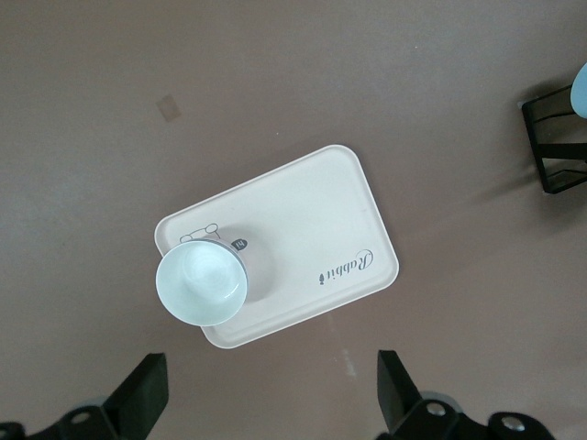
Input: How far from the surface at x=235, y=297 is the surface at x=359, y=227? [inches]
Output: 7.8
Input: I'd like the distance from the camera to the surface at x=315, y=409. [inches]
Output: 22.4
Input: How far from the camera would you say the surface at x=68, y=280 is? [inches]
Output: 20.5
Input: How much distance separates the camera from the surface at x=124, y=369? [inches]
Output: 21.8
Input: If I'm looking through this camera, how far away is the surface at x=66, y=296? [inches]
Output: 20.8
